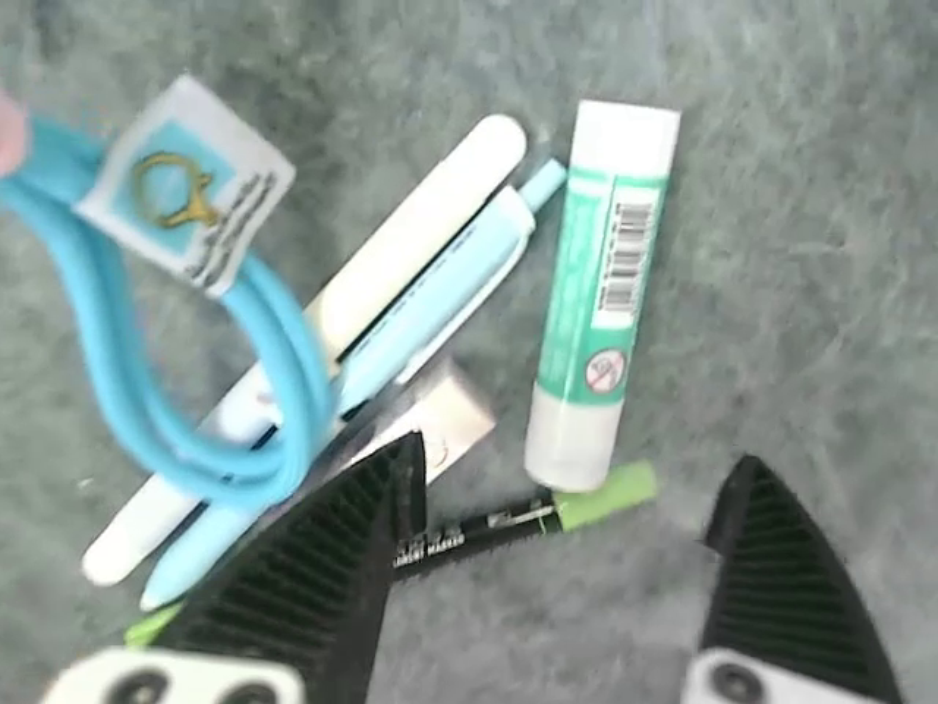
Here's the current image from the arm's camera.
Query: Tell me the distance from the viewpoint to the overlapping strap. I need it in centimetres. A rough figure will do. Use a full sentence.
Result: The scene depth at the overlapping strap is 13 cm.
Query: Can you estimate how wide the stationery actually is? I need it in centimetres. A rough figure will do. Use a full sentence.
Result: The stationery measures 2 cm across.
Query: Report the depth value at the stationery. I need it in centimetres. A rough figure will do. Use a full sentence.
Result: From the lens, the stationery is about 14 cm away.
Query: what is distance between the stationery at x=608, y=280 and the overlapping strap at x=115, y=352
I need it in centimetres. A rough figure will do. Use a full sentence.
Result: distance from the stationery to the overlapping strap is roughly 10 cm
Query: Give me a length estimate for the stationery. I need it in centimetres. A rough figure will do. Use a full sentence.
Result: From one end to the other, the stationery is roughly 9 cm.
